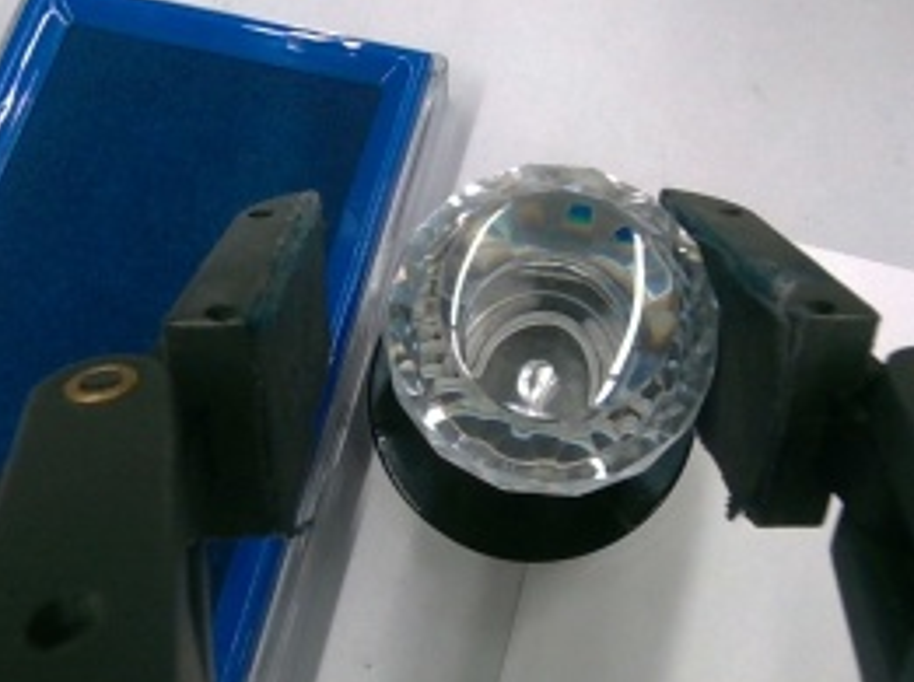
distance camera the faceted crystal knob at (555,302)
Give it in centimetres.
Roughly 9.8 centimetres
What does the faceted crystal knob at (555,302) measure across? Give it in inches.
Roughly 1.5 inches
